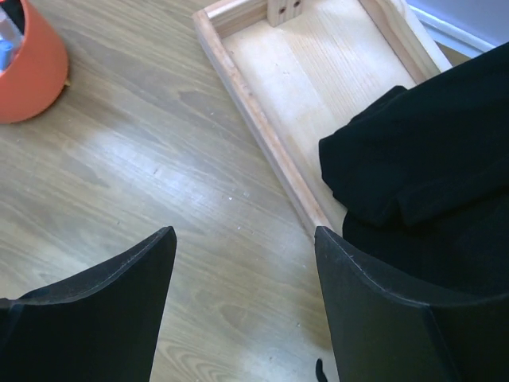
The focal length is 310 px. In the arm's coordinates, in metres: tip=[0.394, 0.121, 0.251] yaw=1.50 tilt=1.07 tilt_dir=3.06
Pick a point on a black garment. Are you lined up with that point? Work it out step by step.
Black garment: pixel (416, 167)
Going straight down, the gripper lands at: (250, 246)
Offset right in the image ~ 0.149 m
Offset up in the image ~ 0.064 m
Image right, in the arm's axes = (cos(yaw), sin(yaw)) = (cos(1.50), sin(1.50)) = (0.071, 0.997)
Image up, in the arm's axes = (-sin(yaw), cos(yaw)) = (-0.997, 0.071)
Move = offset right * image right + offset up * image up = 0.149 * (0.071, 0.997) + 0.064 * (-0.997, 0.071) = (-0.053, 0.153) m
Goal = tip + move = (0.394, 0.121) + (-0.053, 0.153) = (0.341, 0.274) m
Length of the move = sqrt((-0.053)**2 + 0.153**2) = 0.162 m
Lined up (within 0.02 m)? 0.162 >= 0.02, so no
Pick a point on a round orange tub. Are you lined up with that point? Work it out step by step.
Round orange tub: pixel (33, 81)
Going straight down, the gripper lands at: (250, 246)
Offset right in the image ~ -0.242 m
Offset up in the image ~ 0.182 m
Image right, in the arm's axes = (cos(yaw), sin(yaw)) = (cos(1.50), sin(1.50)) = (0.071, 0.997)
Image up, in the arm's axes = (-sin(yaw), cos(yaw)) = (-0.997, 0.071)
Move = offset right * image right + offset up * image up = -0.242 * (0.071, 0.997) + 0.182 * (-0.997, 0.071) = (-0.199, -0.228) m
Goal = tip + move = (0.394, 0.121) + (-0.199, -0.228) = (0.195, -0.107) m
Length of the move = sqrt((-0.199)**2 + (-0.228)**2) = 0.303 m
Lined up (within 0.02 m)? 0.303 >= 0.02, so no
